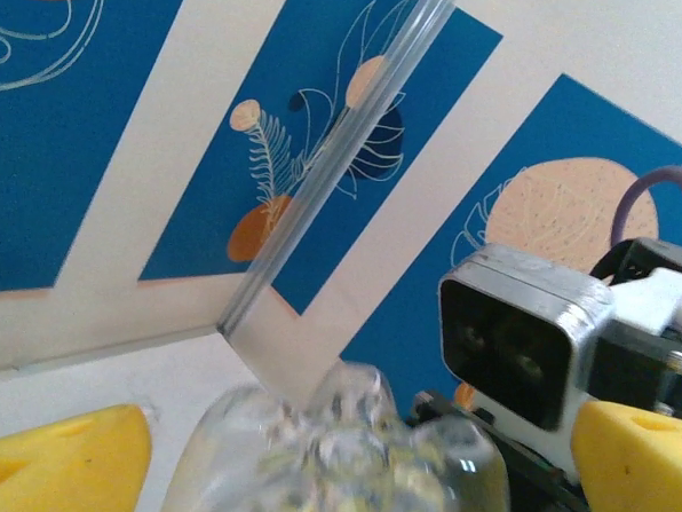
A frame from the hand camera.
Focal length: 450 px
Input: Kindly provide the distance between point (x=541, y=347) and point (x=353, y=78). I need it in centimeters. Say it as you would aloud.
Output: Seventy-one centimetres
Input: Kindly provide the distance between point (x=161, y=431) and point (x=184, y=383). I need it in centimeters. Say it as you would aloud.
Output: Eleven centimetres
Input: Kindly provide the distance between point (x=660, y=505) and point (x=346, y=291). I need it in centimeters. Say it as you would aloud.
Output: Seventy-nine centimetres
Input: How far is point (x=660, y=505) from me, looking through this camera? I need it in centimeters. Say it as you would aloud.
Output: Seven centimetres
Input: Measured from the camera, is point (x=161, y=431) farther than point (x=644, y=343)?
Output: Yes
Input: Estimate how far from the lens point (x=353, y=78) is. I need it in centimeters. Say it as you would aloud.
Output: Seventy-four centimetres
Input: How much distance separates the camera from point (x=346, y=291)? I need it in centimeters. Say it as you would aloud.
Output: Eighty-six centimetres
Input: Camera-to-point (x=541, y=347) range? I need it in centimeters. Say it as you would aloud.
Output: Eleven centimetres
